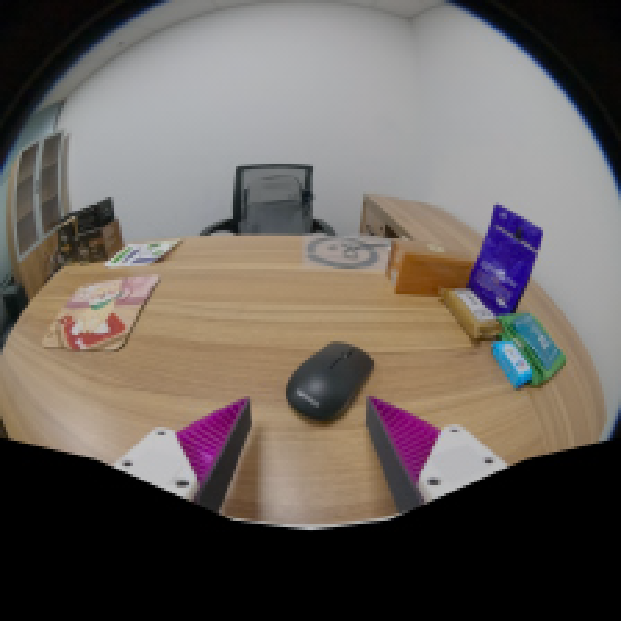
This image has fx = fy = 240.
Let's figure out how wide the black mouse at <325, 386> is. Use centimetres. 5.9
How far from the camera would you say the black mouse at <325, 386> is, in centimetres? 21.2
